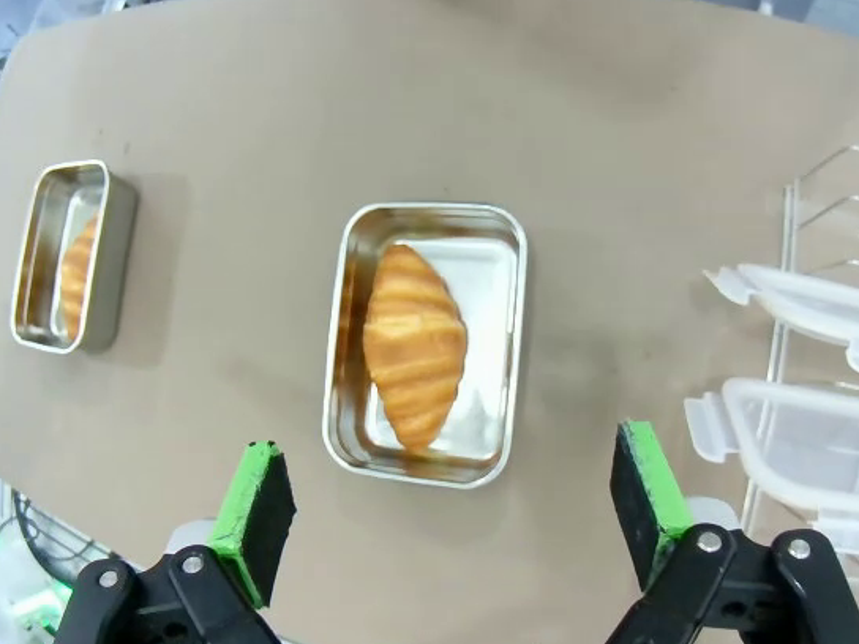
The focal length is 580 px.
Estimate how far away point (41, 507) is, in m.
0.51
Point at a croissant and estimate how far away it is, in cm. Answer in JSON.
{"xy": [414, 329], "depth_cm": 37.9}
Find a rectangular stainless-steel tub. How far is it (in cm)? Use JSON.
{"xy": [474, 245], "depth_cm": 42.6}
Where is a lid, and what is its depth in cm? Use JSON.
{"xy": [821, 450], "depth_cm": 34.6}
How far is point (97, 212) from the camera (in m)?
0.53
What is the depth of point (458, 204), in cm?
39.4
